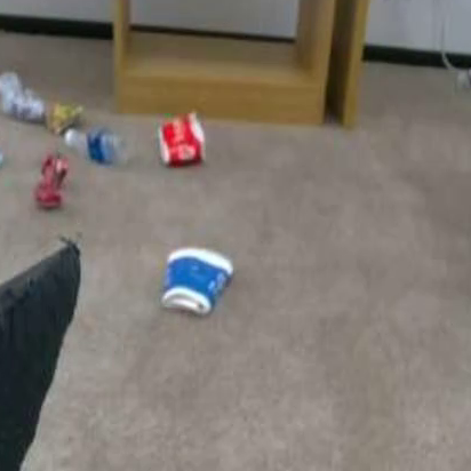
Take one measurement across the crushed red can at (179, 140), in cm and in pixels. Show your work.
True span ≈ 10.9 cm
Edge pixels: (159, 144), (204, 136)
Span in pixels = √((204 − 159)² + (144 − 136)²) = 46 px
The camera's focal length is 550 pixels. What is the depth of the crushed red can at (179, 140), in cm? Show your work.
Depth = focal length × true span ÷ span in pixels = 550 × 10.9 ÷ 46 = 130.3 cm
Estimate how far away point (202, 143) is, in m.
1.288
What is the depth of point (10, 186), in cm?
115.0
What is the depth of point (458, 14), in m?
2.168
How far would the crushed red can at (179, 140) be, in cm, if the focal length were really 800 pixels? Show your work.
Depth = focal length × true span ÷ span in pixels = 800 × 10.9 ÷ 46 = 189.6 cm
